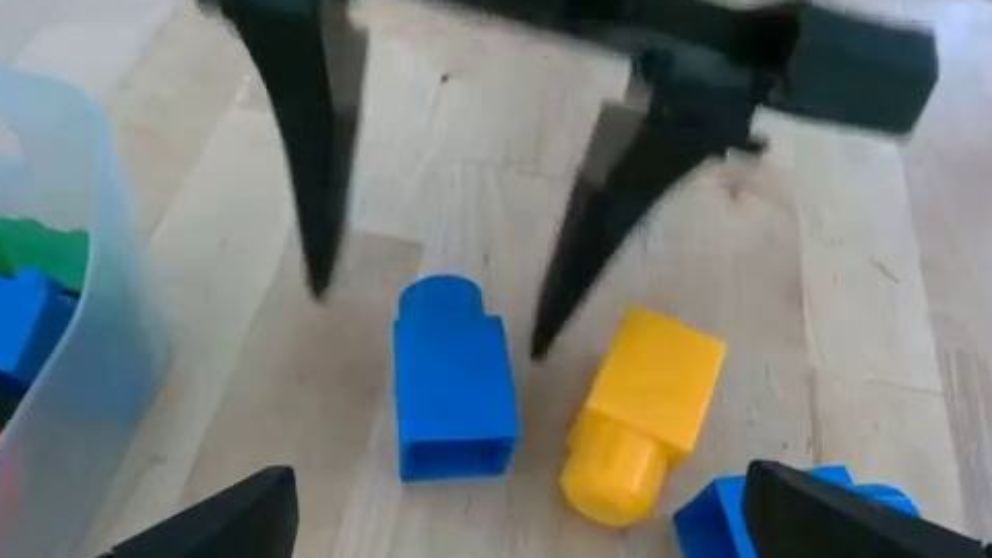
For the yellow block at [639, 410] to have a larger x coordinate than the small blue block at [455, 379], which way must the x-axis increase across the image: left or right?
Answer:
Right.
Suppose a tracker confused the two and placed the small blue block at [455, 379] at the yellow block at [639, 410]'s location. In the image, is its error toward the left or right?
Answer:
Right.
